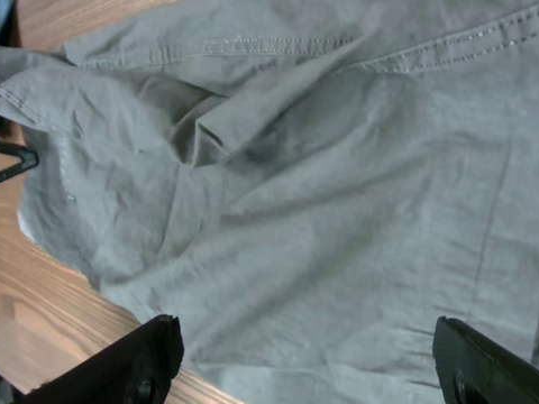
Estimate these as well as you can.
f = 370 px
what's the forward distance to the grey cloth at pixel 312,185 from the fingertips along the approach axis
Answer in centimeters.
Moving straight along its axis, the tool tip reaches the level of the grey cloth at pixel 312,185 after 14.1 centimeters.
